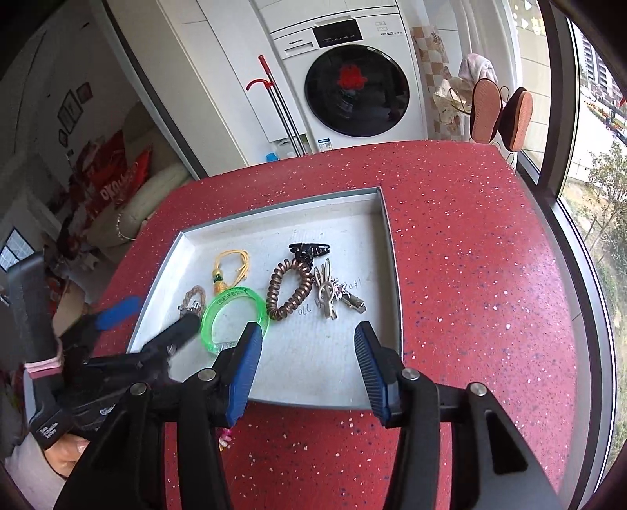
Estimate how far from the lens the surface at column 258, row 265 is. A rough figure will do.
About 27 centimetres.
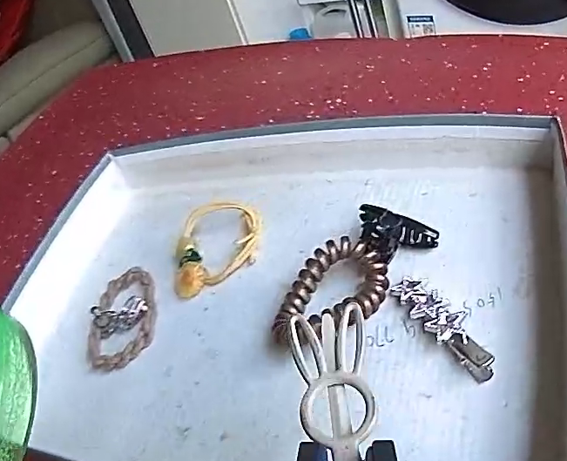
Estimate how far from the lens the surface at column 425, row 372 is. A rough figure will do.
About 20 centimetres.
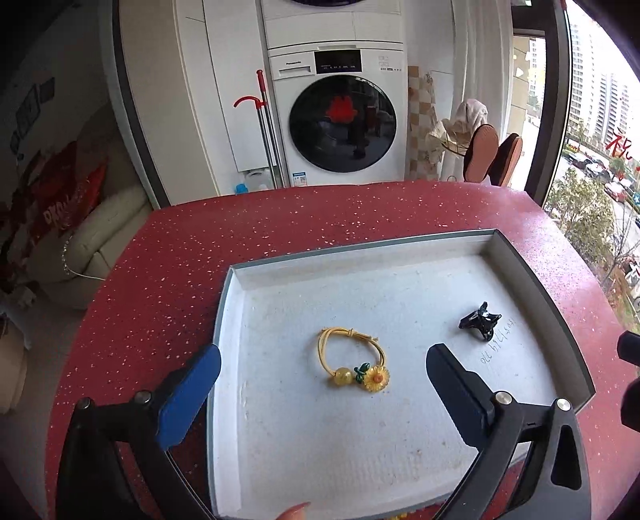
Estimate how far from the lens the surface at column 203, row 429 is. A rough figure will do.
About 14 centimetres.
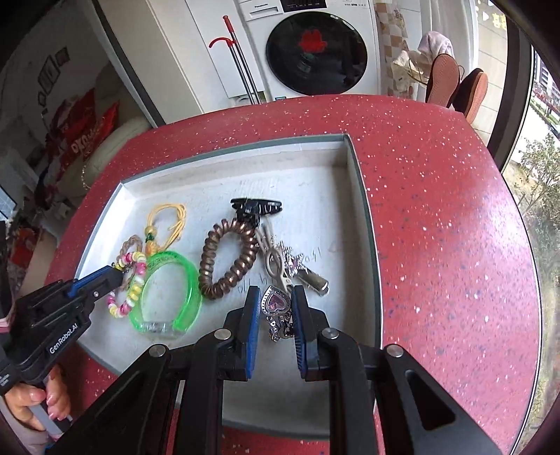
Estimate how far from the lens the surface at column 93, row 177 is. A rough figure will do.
About 77 centimetres.
